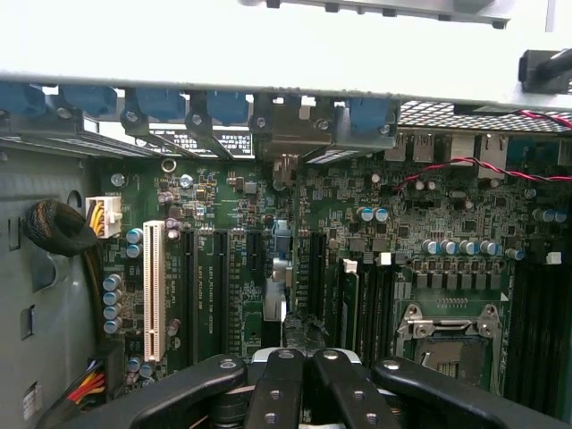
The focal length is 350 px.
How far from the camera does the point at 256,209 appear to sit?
0.743 ft

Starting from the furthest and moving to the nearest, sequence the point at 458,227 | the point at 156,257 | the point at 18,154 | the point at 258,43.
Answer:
the point at 458,227 > the point at 156,257 > the point at 18,154 > the point at 258,43

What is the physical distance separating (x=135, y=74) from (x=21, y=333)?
5.93 inches

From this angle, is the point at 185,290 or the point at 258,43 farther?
the point at 185,290

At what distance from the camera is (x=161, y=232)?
0.21m

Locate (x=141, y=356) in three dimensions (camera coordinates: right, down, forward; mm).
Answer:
(-93, 89, 226)

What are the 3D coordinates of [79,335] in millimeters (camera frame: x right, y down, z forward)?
(-123, 70, 209)

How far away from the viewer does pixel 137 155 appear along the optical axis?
0.20 metres

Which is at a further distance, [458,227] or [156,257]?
[458,227]

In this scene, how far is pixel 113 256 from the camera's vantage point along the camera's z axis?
22.2 cm

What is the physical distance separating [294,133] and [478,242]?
0.18m

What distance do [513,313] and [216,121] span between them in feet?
0.81

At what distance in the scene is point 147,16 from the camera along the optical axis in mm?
71

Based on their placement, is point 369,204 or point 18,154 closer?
point 18,154

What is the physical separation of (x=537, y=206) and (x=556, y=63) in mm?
202

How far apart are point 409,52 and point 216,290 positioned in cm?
18.7

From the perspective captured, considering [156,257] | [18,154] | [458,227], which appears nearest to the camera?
[18,154]

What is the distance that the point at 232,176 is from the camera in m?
0.22

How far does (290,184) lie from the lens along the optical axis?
0.22 meters

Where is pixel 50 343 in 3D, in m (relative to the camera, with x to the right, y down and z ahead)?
(-0.123, 0.065, 0.182)

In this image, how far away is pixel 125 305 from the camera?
224 mm

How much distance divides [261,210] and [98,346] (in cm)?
13.4

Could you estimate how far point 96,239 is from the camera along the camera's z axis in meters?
0.18
